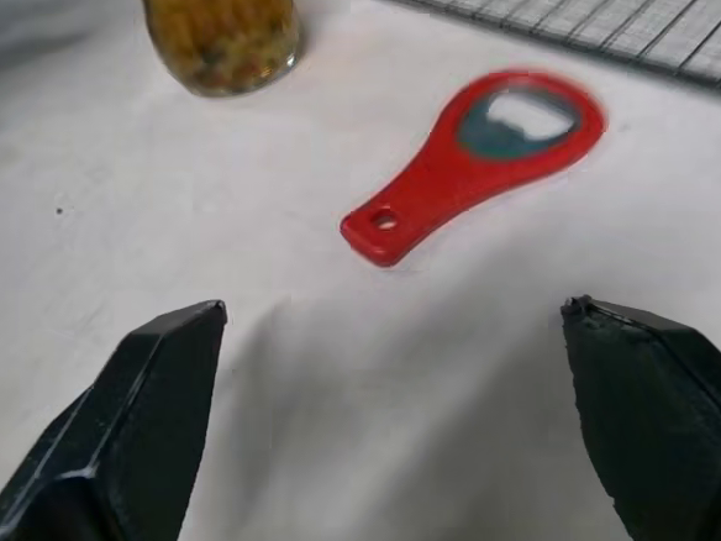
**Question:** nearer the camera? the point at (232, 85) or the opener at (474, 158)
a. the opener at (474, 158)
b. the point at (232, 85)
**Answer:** a

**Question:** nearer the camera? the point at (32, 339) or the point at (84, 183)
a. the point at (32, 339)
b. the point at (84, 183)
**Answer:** a

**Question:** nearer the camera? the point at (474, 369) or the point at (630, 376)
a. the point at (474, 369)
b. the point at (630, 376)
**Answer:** b

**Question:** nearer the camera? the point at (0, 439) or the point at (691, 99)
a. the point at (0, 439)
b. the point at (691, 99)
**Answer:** a

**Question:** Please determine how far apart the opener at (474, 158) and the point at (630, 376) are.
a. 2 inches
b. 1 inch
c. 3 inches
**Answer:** c

